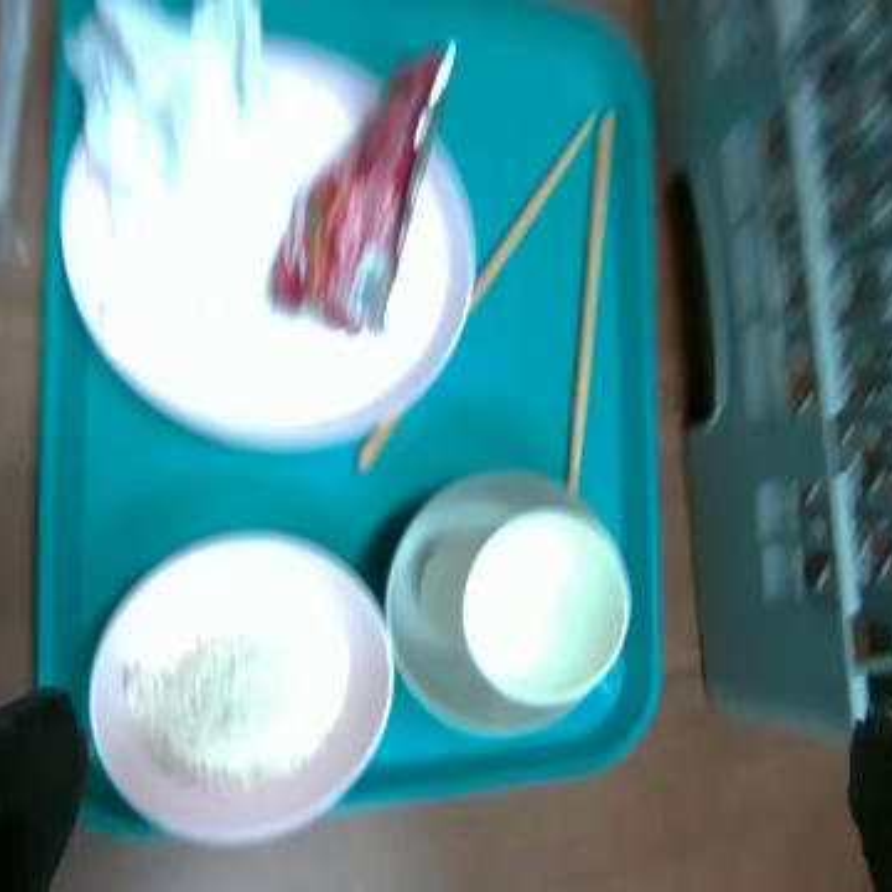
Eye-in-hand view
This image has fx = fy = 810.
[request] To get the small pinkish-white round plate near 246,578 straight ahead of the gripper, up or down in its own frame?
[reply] Down
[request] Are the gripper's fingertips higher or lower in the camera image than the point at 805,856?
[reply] Higher
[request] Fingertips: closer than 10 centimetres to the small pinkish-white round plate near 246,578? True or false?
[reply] False
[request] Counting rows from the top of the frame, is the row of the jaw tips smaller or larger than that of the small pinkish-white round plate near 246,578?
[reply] Larger
